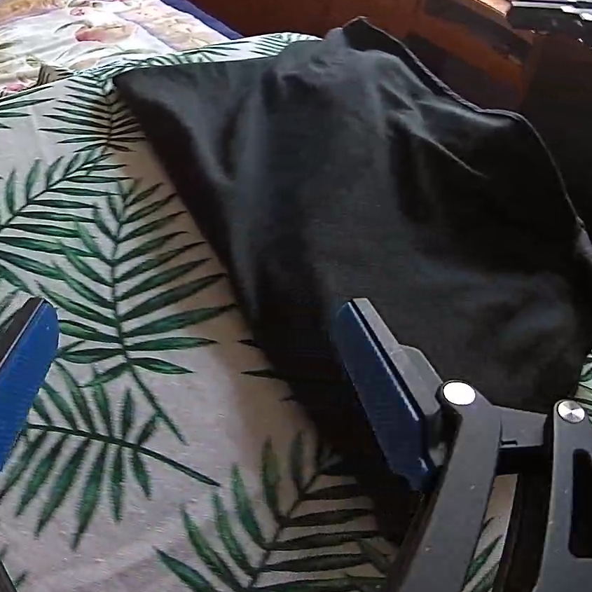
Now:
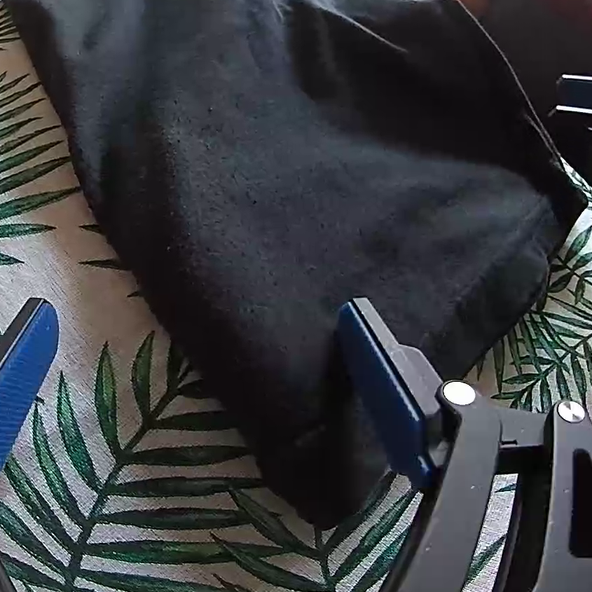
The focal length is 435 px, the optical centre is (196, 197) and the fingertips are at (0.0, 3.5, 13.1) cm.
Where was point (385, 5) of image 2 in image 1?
[467, 127]
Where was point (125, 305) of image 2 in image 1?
[280, 406]
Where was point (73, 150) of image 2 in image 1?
[222, 267]
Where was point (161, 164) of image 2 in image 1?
[300, 286]
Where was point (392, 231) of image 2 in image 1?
[473, 342]
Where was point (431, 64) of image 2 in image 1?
[504, 186]
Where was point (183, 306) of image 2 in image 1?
[321, 398]
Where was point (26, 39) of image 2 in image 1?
[154, 143]
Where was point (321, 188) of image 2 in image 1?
[424, 306]
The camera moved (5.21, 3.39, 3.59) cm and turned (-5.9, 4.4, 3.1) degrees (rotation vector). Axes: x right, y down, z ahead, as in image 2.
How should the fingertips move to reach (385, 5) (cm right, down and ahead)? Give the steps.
In image 1: (467, 127)
Lens distortion: too large to triangulate
Depth by eye ≈ 22.8 cm
Right of the camera ≈ 11.5 cm
Down from the camera ≈ -11.6 cm
Offset = (right, down, depth) - fingertips = (11.5, -11.6, 22.8) - (0.0, 3.5, 13.1) = (11.5, -15.1, 9.7) cm
Is that point where the fingertips would close? no
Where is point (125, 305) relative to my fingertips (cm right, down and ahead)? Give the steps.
In image 1: (280, 406)
Lens distortion: too large to triangulate
Depth by eye ≈ 14.6 cm
Right of the camera = (x - centre x) * depth / focal length = (125 - 196) * 14.6 / 435 = -2.4 cm
Down from the camera = (y - centre y) * depth / focal length = (305 - 197) * 14.6 / 435 = 3.6 cm
Offset = (right, down, depth) - fingertips = (-2.4, 3.6, 14.6) - (0.0, 3.5, 13.1) = (-2.4, 0.1, 1.5) cm
Is that point where the fingertips would close? maybe
